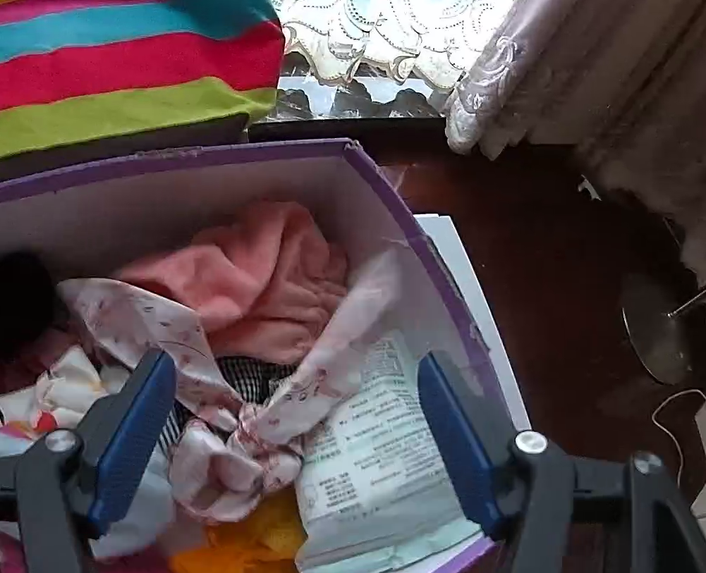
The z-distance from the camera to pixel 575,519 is 7 cm.
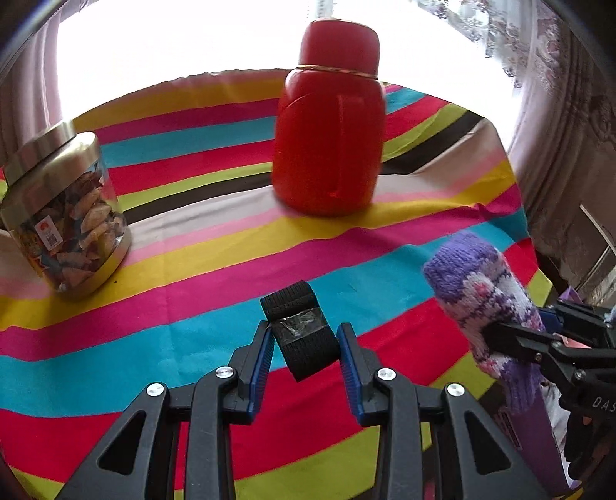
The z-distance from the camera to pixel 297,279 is 20 cm.
